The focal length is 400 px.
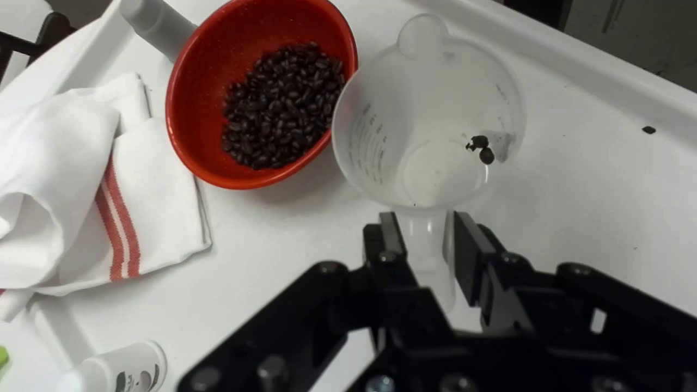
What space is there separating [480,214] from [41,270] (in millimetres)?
356

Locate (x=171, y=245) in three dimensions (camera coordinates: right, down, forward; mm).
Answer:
(-154, 44, 349)

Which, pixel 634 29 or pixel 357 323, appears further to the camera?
pixel 634 29

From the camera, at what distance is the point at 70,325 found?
0.375m

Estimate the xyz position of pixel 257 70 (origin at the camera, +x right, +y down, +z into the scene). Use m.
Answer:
(-0.080, -0.111, 0.354)

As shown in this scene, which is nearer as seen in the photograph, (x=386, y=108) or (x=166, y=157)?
(x=386, y=108)

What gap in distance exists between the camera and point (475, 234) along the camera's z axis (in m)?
0.146

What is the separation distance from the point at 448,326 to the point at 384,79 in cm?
13.2

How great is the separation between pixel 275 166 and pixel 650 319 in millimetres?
268

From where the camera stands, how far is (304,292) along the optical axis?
0.361 ft

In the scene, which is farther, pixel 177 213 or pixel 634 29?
pixel 634 29

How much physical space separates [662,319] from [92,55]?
51.9 cm

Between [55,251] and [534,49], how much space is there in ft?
1.290

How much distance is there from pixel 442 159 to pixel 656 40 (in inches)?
40.93

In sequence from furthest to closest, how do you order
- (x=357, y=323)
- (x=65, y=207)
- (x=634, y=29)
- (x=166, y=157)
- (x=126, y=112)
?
(x=634, y=29) > (x=126, y=112) > (x=166, y=157) > (x=65, y=207) > (x=357, y=323)

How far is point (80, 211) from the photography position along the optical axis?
0.333 metres

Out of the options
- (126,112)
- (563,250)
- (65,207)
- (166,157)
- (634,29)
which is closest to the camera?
(563,250)

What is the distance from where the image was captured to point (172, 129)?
0.317 metres

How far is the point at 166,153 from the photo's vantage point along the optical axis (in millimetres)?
368

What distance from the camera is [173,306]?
0.351 metres

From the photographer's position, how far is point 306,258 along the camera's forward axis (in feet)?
1.042

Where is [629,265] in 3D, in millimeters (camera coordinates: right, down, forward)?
(172, 42, 244)

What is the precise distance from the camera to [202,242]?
34.1cm
